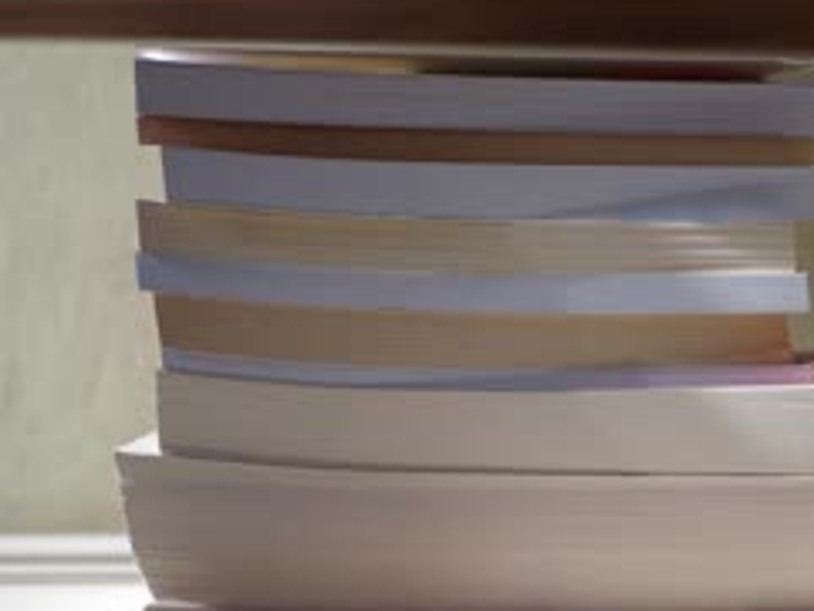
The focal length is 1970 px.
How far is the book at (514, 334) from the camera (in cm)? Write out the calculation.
Opposite edges: (159, 330), (793, 347)
True size ≈ 19.0 cm
Size in pixels = √((793 − 159)² + (347 − 330)²) = 634 px
Distance = focal length × true size ÷ size in pixels = 1970 × 19.0 ÷ 634 = 59.0 cm
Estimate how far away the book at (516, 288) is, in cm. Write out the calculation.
Opposite edges: (138, 279), (809, 296)
True size ≈ 19.9 cm
Size in pixels = √((809 − 138)² + (296 − 279)²) = 671 px
Distance = focal length × true size ÷ size in pixels = 1970 × 19.9 ÷ 671 = 58.4 cm
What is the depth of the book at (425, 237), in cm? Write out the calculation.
Opposite edges: (138, 233), (796, 254)
True size ≈ 19.5 cm
Size in pixels = √((796 − 138)² + (254 − 233)²) = 658 px
Distance = focal length × true size ÷ size in pixels = 1970 × 19.5 ÷ 658 = 58.4 cm
